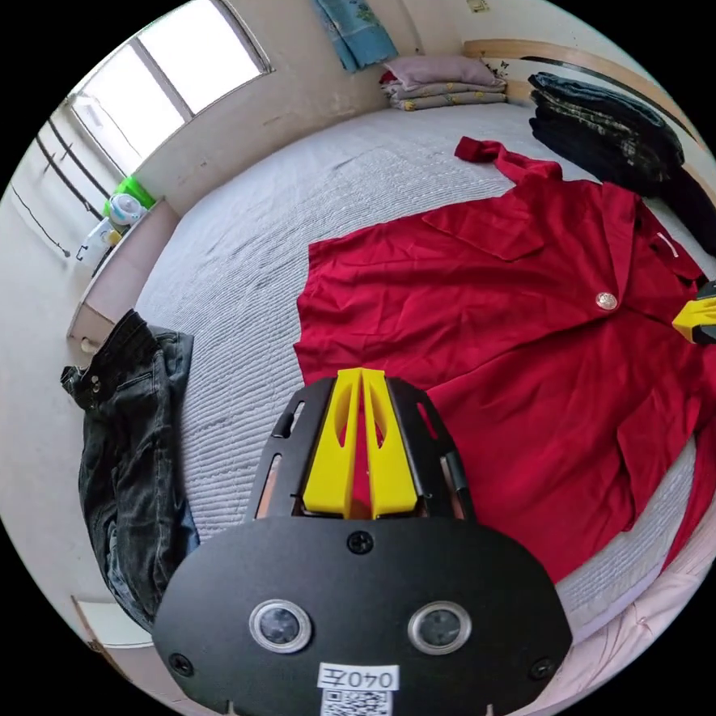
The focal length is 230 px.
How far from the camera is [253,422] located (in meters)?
0.25

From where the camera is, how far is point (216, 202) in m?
0.92

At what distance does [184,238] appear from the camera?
0.83 metres

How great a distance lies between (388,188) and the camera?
39.4 cm

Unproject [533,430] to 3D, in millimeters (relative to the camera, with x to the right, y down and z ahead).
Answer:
(135, 55, 140)

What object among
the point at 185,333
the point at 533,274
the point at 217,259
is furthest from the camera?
the point at 217,259

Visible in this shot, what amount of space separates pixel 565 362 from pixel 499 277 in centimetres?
11.4

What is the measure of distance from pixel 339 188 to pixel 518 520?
0.65 m

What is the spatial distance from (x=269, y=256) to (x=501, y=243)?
401 millimetres

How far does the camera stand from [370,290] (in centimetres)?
26.9

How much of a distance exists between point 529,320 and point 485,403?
0.10 metres

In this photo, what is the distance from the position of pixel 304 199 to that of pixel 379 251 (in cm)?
36.2

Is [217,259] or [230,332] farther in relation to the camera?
[217,259]

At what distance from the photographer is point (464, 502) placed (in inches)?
2.36

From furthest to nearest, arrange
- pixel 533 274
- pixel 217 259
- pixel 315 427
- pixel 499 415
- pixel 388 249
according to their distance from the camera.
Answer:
1. pixel 217 259
2. pixel 388 249
3. pixel 533 274
4. pixel 499 415
5. pixel 315 427

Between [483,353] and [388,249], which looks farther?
[388,249]

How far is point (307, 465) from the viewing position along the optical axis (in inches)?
2.78

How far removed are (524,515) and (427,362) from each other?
0.492 ft

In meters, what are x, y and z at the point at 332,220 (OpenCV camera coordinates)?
(-0.051, -0.263, 0.392)

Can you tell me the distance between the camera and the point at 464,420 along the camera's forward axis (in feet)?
0.53

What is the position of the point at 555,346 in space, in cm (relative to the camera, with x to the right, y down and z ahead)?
(17.4, -1.1, 15.6)

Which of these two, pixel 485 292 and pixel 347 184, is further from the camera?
pixel 347 184

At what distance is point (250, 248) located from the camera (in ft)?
1.51
